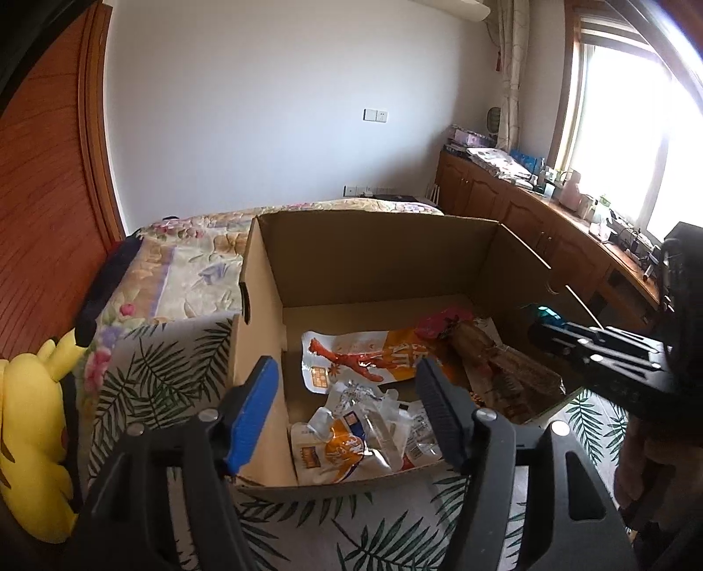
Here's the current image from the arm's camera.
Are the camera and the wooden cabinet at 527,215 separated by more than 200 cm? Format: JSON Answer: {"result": false}
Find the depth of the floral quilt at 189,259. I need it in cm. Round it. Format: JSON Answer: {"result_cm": 80}
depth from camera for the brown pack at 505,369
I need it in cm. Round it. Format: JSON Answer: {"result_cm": 22}
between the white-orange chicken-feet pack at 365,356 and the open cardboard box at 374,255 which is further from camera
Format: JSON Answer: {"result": "open cardboard box"}
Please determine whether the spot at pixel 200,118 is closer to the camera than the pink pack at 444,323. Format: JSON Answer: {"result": false}
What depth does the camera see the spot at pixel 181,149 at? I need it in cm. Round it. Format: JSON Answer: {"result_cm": 139}
